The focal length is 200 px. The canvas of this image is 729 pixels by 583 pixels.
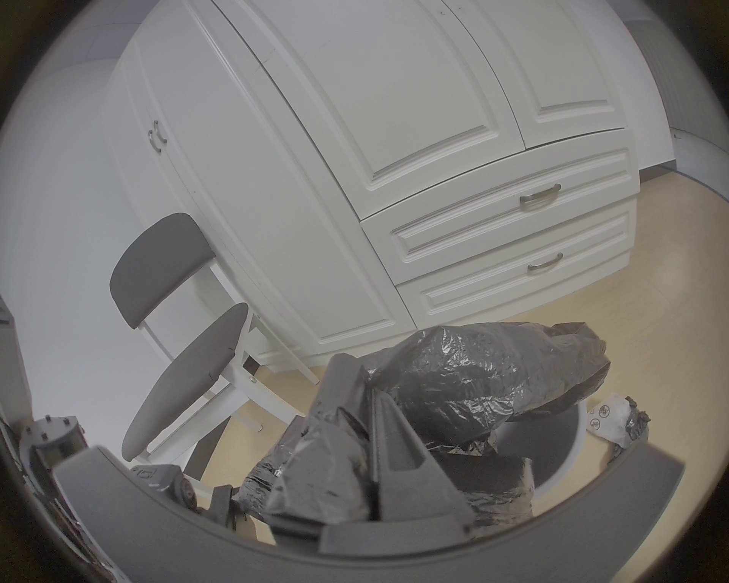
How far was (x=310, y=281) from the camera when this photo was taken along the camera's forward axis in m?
0.55

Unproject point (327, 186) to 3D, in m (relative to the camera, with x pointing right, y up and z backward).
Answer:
(-0.081, 0.231, -0.394)

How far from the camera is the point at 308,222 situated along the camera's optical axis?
448mm

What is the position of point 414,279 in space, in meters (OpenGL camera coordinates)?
(0.126, 0.033, -0.491)

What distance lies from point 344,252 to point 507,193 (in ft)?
1.29

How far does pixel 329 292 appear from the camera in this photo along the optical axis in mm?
559

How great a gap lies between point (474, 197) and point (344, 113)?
31.0cm

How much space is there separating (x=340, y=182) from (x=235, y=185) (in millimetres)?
284

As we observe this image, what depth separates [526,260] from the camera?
0.41 meters

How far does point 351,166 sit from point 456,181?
0.22m

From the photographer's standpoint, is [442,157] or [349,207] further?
[349,207]

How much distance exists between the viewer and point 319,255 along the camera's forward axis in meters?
0.49

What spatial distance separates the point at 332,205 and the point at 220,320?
426 mm

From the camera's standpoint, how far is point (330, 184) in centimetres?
39.1

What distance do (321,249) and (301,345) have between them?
0.42m

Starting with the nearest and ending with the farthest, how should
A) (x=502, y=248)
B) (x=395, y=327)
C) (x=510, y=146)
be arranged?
(x=510, y=146), (x=502, y=248), (x=395, y=327)

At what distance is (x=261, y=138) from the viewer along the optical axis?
1.116 ft

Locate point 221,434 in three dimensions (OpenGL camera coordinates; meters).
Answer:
(-0.732, -0.724, -0.719)

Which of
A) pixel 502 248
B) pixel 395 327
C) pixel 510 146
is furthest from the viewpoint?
pixel 395 327

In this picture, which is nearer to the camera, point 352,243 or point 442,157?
point 442,157

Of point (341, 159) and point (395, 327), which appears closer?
point (341, 159)

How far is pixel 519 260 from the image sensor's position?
41.3 centimetres

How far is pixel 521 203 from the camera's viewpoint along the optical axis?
331 millimetres
